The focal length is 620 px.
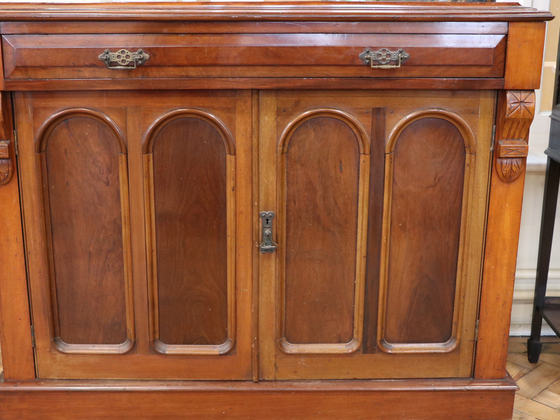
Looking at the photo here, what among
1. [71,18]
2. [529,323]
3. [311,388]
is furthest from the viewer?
[529,323]

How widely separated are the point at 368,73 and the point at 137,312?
0.96m

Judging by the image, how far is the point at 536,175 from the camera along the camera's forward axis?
2.40 metres

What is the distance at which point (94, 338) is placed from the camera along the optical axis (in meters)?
1.85

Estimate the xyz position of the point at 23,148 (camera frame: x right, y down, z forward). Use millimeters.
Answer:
(-707, -170, 1692)

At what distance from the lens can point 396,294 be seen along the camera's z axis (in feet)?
6.03

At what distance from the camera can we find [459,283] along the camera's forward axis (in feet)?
6.02

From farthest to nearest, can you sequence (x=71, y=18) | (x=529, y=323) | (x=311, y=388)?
(x=529, y=323) > (x=311, y=388) > (x=71, y=18)

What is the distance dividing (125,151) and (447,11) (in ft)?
3.06

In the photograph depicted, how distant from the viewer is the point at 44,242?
5.79 feet

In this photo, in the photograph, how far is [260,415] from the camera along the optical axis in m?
1.92

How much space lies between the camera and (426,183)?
176 cm

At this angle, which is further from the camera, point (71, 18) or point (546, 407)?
point (546, 407)

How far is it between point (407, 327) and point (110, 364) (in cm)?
90

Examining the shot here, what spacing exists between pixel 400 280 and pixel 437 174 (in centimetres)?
33

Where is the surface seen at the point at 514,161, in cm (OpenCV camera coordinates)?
(65, -13, 173)

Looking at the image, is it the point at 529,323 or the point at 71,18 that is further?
the point at 529,323

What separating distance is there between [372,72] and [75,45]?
0.78m

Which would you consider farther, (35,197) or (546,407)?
(546,407)

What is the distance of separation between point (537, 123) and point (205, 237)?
4.63 ft

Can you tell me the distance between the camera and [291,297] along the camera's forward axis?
1.84 m

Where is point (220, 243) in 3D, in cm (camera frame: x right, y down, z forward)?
(-17, 10, 179)

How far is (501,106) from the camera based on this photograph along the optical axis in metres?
1.69
